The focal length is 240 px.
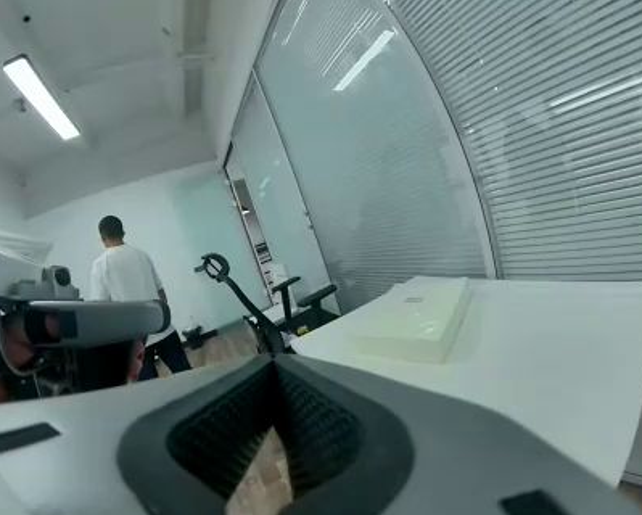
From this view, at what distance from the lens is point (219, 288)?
3186 millimetres

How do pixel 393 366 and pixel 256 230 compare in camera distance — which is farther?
pixel 256 230

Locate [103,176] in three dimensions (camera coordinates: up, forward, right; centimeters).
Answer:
(108.7, 247.2, -302.5)

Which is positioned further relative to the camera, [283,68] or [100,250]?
[100,250]

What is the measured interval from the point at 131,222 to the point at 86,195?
2.683 feet

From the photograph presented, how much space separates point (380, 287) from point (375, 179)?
544 mm

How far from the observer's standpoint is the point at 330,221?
1.42m

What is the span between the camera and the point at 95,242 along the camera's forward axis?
7.994ft

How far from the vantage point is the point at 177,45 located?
67.52 inches

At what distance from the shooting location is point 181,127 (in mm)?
2983

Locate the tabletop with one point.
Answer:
(552,361)

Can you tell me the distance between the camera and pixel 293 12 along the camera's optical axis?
0.89m

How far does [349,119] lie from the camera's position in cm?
97.5

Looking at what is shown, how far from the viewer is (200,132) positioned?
10.235 ft

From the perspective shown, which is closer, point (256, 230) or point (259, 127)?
point (259, 127)

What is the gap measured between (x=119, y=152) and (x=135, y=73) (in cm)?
125.6

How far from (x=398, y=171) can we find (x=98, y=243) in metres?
3.61

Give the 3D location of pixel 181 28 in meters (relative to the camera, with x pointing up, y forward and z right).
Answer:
(2.246, 1.513, -1.305)
